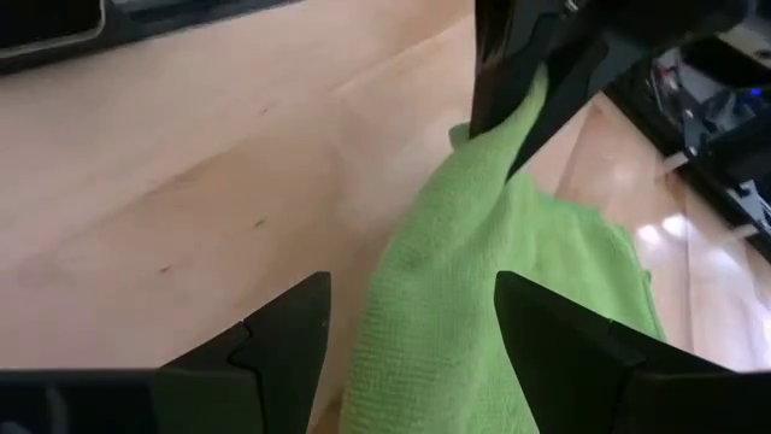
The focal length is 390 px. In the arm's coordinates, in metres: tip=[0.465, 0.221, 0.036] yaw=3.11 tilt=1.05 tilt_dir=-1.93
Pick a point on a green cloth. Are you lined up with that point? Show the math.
Green cloth: at (435, 380)
Where the gripper would land, going straight down: (376, 314)
Gap right in the picture ≈ 0.022 m
Gap up in the picture ≈ -0.018 m
Picture right, in the arm's axes = (cos(yaw), sin(yaw)) = (cos(3.11), sin(3.11)) = (-1.000, 0.032)
Picture up, in the arm's axes = (-sin(yaw), cos(yaw)) = (-0.032, -1.000)
Move = gap right × picture right + gap up × picture up = 0.022 × (-1.000, 0.032) + (-0.018) × (-0.032, -1.000) = (-0.021, 0.019) m
Goal = tip + move = (0.465, 0.221) + (-0.021, 0.019) = (0.444, 0.240) m
Distance to move = √((-0.021)² + 0.019²) = 0.028 m
Lined up (within 0.02 m)? 0.028 ≥ 0.02, so no
